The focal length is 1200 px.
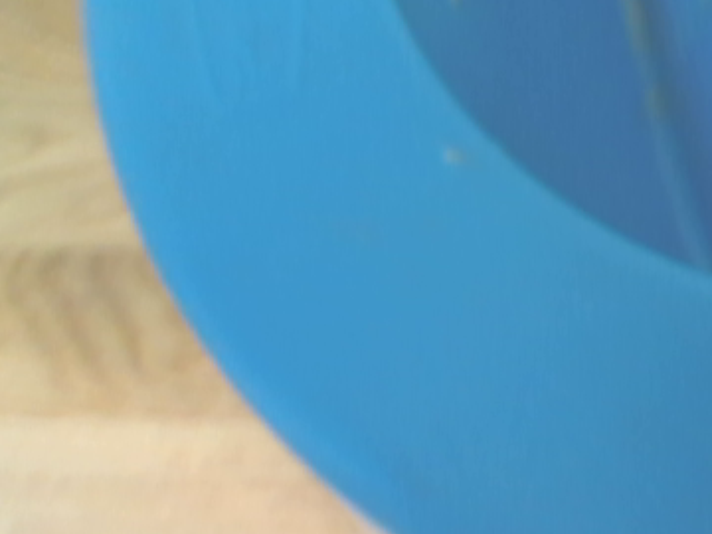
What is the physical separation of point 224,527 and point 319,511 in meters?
0.026

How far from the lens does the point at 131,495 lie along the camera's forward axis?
1.126 ft

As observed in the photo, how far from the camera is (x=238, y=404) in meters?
0.344

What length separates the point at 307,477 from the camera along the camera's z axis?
339 mm

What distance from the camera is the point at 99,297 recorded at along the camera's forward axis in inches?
13.93

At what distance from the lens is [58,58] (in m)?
0.367

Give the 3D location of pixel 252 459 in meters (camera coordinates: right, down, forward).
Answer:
(-0.028, 0.053, 0.341)

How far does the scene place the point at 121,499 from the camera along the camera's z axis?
0.343 m

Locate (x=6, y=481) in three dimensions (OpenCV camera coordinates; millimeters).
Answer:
(-95, 59, 348)

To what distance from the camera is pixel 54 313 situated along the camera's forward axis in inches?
13.95

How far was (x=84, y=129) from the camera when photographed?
14.29 inches

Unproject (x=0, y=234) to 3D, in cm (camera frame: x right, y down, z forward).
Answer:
(-10.2, -1.0, 36.0)

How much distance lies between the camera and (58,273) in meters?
0.356
